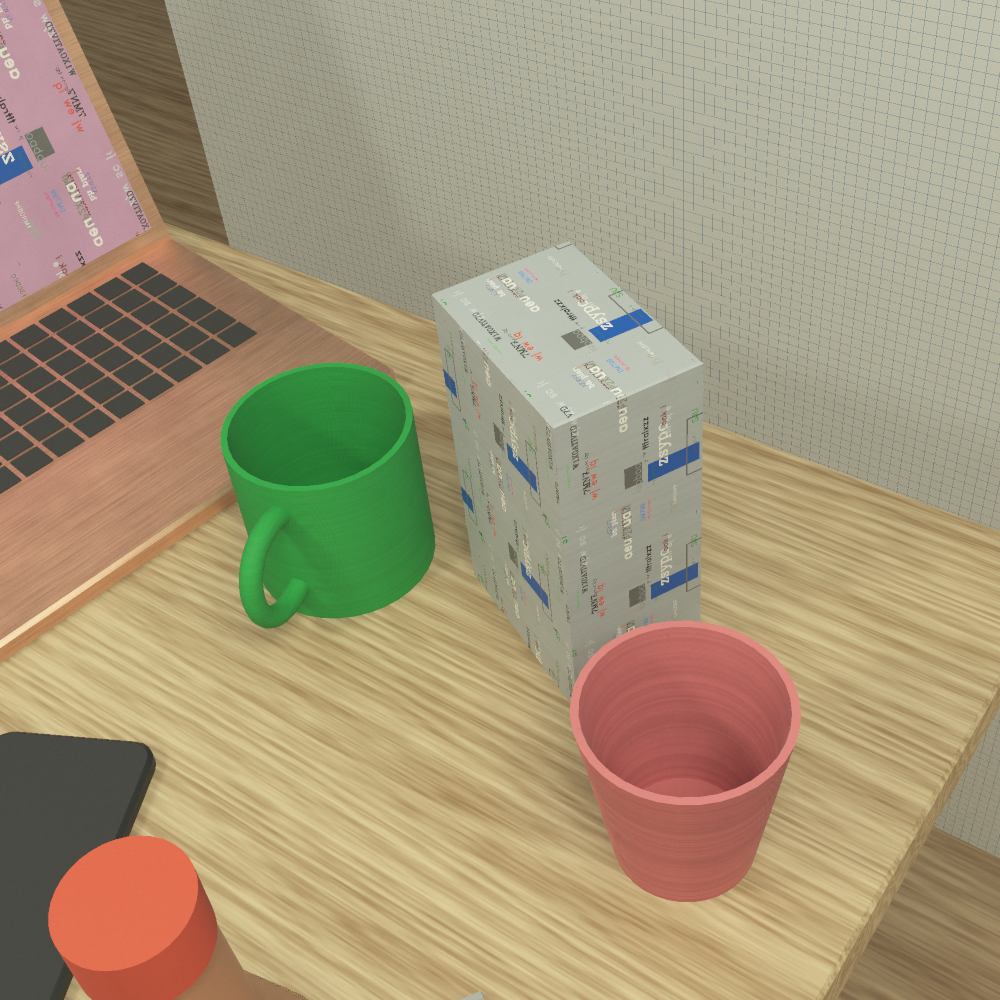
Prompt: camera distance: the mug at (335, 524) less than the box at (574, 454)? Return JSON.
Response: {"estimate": false}

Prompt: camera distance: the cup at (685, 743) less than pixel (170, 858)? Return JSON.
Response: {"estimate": false}

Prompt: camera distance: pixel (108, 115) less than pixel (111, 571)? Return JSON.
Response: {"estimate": false}

